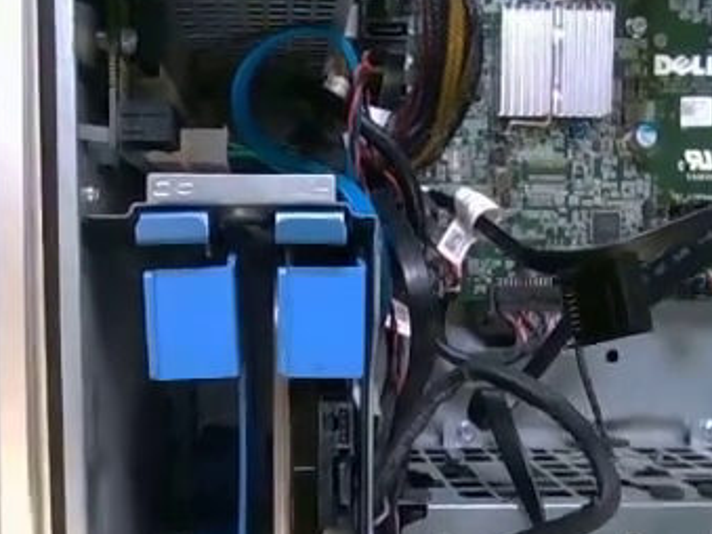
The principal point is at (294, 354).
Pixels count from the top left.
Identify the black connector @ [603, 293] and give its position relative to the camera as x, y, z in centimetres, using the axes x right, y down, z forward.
(5.2, -1.0, 13.9)

